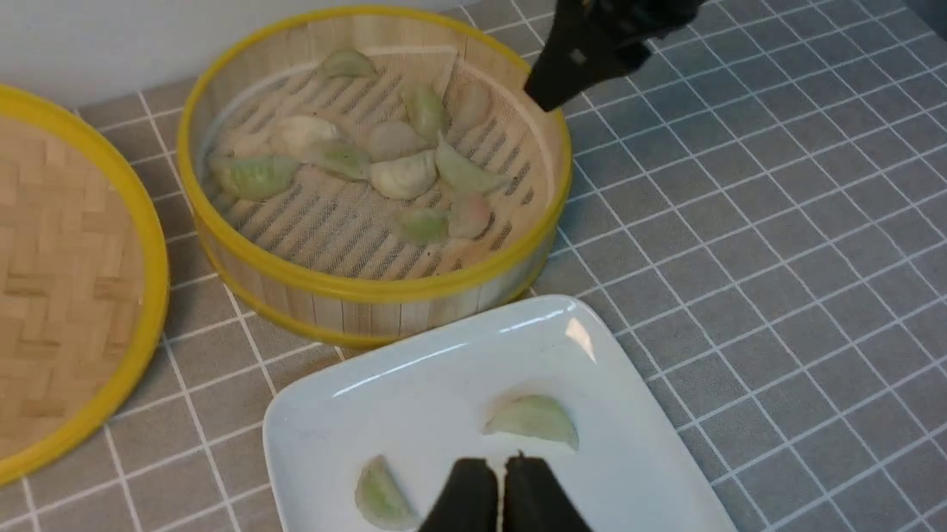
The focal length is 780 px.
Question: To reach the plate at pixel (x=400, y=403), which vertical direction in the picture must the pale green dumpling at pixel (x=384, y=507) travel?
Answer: Up

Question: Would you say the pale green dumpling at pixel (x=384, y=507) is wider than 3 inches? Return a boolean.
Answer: False

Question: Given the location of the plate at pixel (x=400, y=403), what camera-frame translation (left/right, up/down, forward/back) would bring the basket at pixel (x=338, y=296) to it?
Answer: Right 1.3 inches, then down 2.6 inches, then forward 1.1 inches

